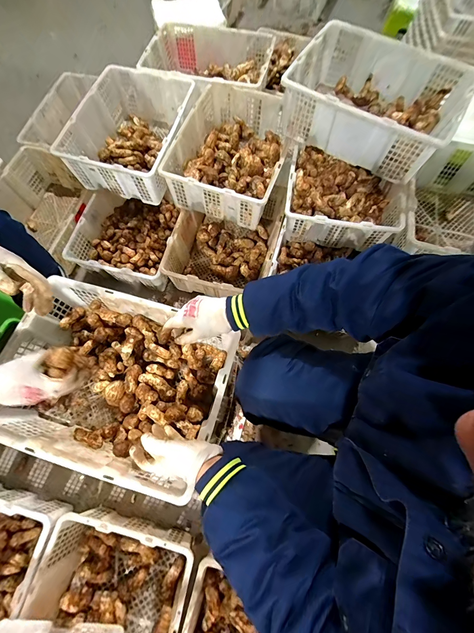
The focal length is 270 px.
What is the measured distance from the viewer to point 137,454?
0.47m

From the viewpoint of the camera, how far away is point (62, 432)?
616mm

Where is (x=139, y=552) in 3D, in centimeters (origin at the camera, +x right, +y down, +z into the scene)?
(-26.7, 64.7, 74.5)

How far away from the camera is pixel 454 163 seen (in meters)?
0.98

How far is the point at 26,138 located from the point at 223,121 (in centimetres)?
81.2

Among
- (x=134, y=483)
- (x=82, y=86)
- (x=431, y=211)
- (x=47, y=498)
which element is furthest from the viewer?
(x=82, y=86)

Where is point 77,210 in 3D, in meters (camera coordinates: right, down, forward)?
(-0.605, -0.402, 1.031)

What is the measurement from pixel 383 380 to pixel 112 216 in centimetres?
112.4

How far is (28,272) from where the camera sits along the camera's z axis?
1.524 ft

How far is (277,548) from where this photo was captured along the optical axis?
1.066ft

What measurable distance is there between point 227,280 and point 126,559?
35.92 inches

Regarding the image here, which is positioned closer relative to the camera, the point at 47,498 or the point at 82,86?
the point at 47,498

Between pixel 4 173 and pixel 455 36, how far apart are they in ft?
5.71

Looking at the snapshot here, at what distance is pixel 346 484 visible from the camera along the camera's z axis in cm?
30.6

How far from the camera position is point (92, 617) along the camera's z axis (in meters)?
0.72

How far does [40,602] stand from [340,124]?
149.6cm

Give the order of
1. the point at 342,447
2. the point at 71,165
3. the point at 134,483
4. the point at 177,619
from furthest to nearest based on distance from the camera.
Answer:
1. the point at 71,165
2. the point at 177,619
3. the point at 134,483
4. the point at 342,447

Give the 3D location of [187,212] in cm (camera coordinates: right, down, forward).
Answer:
(-18.4, -38.5, 101.1)

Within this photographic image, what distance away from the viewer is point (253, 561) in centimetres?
31.9

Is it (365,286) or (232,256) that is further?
(232,256)

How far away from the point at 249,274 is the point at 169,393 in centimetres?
54.5

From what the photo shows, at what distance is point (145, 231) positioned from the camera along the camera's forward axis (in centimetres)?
108.4

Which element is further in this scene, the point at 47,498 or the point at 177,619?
the point at 47,498
